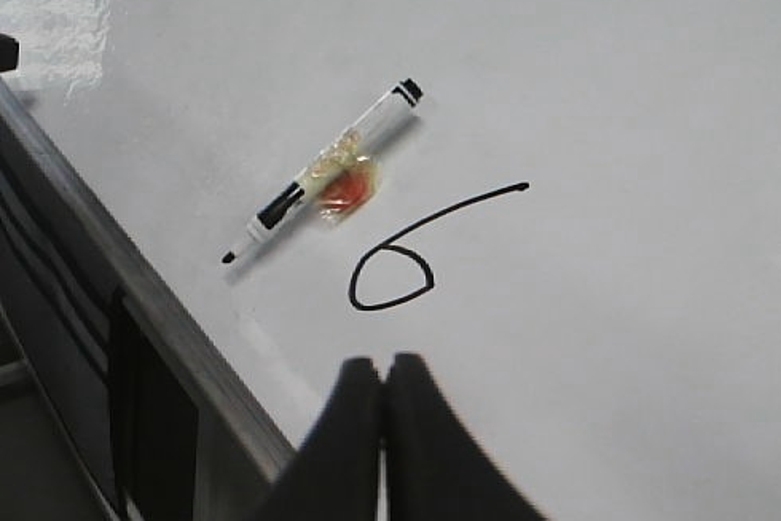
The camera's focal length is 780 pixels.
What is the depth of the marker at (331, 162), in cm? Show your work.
True span ≈ 14.3 cm
Edges: (224, 255), (418, 89)
Span in the image = √((418 - 224)² + (255 - 89)²) = 255 px
Depth = focal length · true span / span in the image = 780 · 14.3 / 255 = 43.7 cm
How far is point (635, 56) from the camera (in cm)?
38.9
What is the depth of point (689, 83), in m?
0.37
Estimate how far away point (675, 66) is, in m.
0.38
